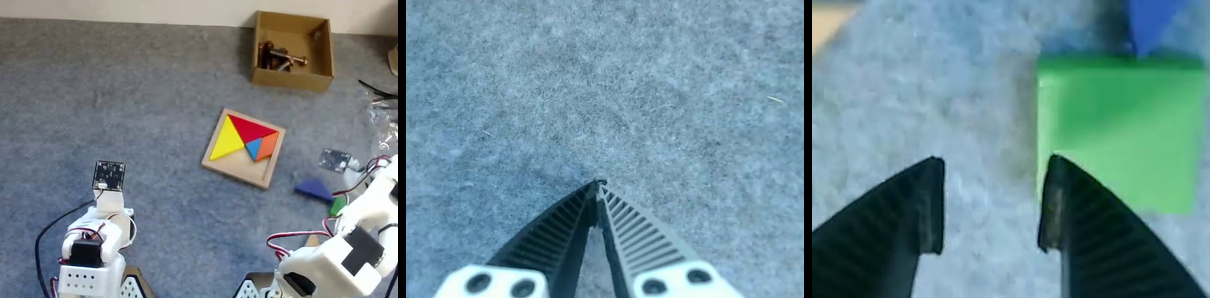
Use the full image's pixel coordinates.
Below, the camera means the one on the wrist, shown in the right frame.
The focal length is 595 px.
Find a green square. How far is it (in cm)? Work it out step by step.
Pixel: (1122, 133)
Edges: (1037, 131), (1203, 136)
Apparent size = sqrt((1203 - 1037)^2 + (136 - 131)^2) = 166 px
Real size ≈ 3.5 cm
Depth = focal length * real size / apparent size = 595 * 3.5 / 166 = 12.5 cm
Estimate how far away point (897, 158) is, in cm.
15.2
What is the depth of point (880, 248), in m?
0.097
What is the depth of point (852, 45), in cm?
14.2
